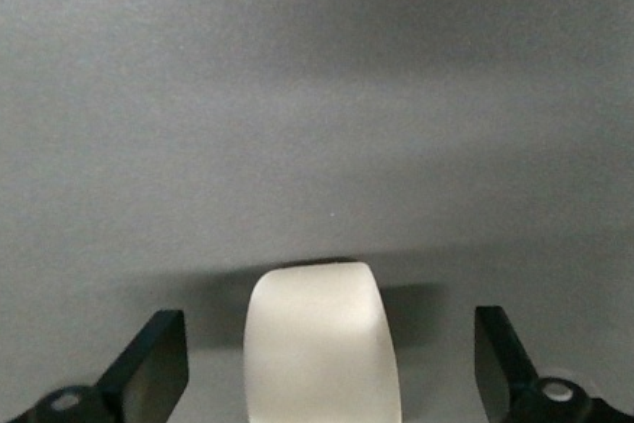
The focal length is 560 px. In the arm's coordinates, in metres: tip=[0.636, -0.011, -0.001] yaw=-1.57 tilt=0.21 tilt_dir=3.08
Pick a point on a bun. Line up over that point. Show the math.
Bun: at (323, 373)
Where the gripper would land: (332, 350)
Error right in the picture: about 0.001 m
Error up in the picture: about 0.018 m (measured parallel to the ground, though from here the point appears below the landing spot)
Picture right, in the arm's axes = (cos(yaw), sin(yaw)) = (cos(-1.57), sin(-1.57)) = (0.001, -1.000)
Picture up, in the arm's axes = (-sin(yaw), cos(yaw)) = (1.000, 0.001)
Move = error right * picture right + error up * picture up = 0.001 * (0.001, -1.000) + 0.018 * (1.000, 0.001) = (0.018, -0.001) m
New position = tip + move = (0.636, -0.011) + (0.018, -0.001) = (0.654, -0.012) m
Length of the move = sqrt(0.018^2 + (-0.001)^2) = 0.018 m
Lined up before moving (within 0.02 m)? 0.018 < 0.02, so yes
